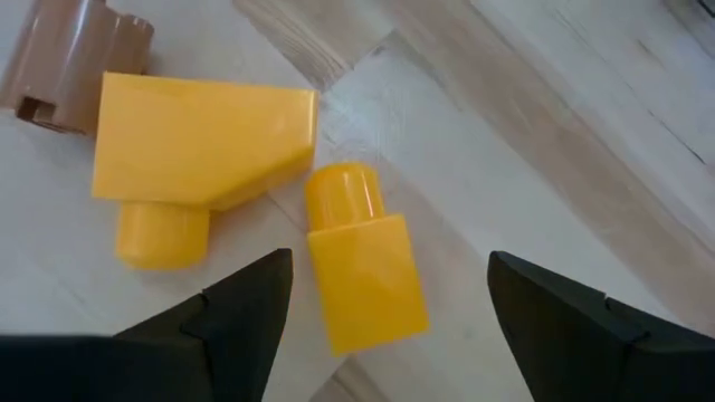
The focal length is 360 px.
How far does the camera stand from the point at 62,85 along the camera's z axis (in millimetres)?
105

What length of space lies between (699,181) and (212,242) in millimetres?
222

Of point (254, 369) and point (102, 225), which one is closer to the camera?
point (254, 369)

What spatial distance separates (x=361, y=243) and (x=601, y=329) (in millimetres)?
65

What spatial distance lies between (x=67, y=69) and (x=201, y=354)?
0.328 ft

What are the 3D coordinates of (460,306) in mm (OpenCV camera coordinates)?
(42, 42, 148)

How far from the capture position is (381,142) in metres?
0.149

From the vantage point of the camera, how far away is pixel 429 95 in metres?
0.154

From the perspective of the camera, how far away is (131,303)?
0.425 feet

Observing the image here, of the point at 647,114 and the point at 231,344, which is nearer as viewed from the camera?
the point at 231,344

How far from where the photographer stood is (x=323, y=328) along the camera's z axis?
139 mm

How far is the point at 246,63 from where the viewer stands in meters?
0.144

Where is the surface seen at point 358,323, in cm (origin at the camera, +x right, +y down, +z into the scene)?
(0.0, 3.7, 11.0)

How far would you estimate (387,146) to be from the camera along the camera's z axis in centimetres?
14.9

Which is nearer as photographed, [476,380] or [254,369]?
[254,369]

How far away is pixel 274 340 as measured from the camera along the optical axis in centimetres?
9.1

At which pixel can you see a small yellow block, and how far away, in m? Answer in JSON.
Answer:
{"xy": [363, 259], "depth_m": 0.112}

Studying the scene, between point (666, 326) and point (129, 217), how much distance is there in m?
0.130
